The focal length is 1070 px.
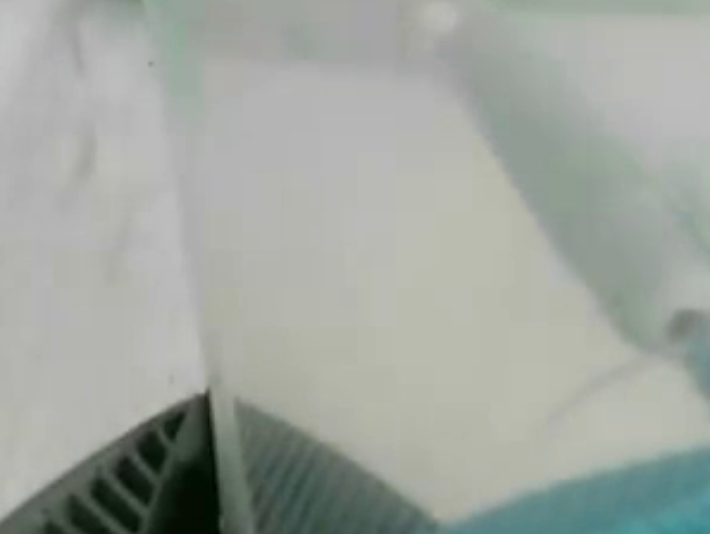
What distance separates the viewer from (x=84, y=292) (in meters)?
0.258

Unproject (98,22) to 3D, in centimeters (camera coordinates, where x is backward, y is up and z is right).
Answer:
(-24.2, 5.6, -5.9)

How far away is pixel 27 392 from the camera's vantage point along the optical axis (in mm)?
263

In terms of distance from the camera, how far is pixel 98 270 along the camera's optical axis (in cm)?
25.7

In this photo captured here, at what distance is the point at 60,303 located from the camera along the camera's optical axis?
25.8 centimetres

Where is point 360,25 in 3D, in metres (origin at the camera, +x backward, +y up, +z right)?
(-0.219, 0.050, 0.001)

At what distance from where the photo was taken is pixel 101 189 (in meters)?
0.252

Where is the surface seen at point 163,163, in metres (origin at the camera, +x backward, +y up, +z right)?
(-0.250, 0.024, -0.045)

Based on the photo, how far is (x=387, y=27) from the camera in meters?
0.220

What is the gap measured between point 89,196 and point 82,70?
0.030 m

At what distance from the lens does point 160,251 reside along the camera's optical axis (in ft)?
0.841

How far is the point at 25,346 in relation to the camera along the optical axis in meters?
0.261

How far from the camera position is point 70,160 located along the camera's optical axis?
24.9 cm
